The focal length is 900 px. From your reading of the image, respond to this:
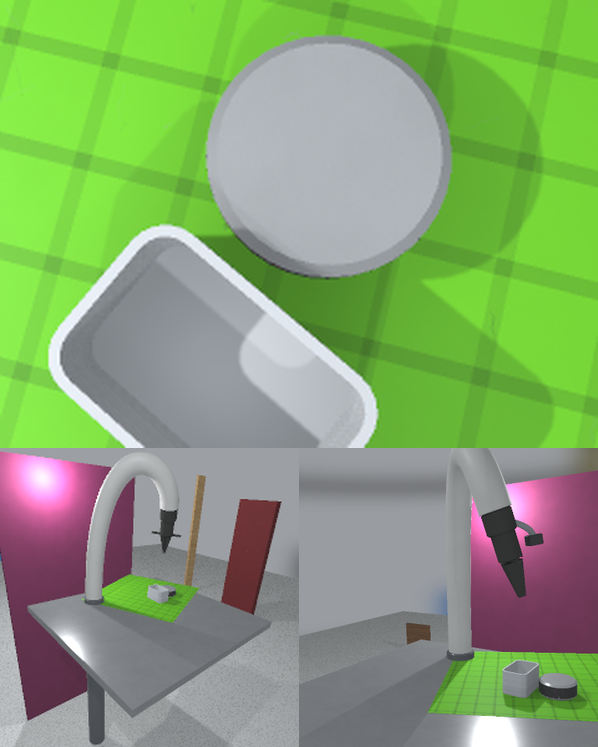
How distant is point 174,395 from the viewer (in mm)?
334

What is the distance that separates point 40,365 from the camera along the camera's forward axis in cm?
33.6

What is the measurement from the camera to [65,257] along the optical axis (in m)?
0.339

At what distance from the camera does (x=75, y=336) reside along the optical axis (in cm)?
29.7

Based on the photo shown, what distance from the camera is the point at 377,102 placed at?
0.312m

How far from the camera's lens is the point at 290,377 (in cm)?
33.6

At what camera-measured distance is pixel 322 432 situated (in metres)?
0.335
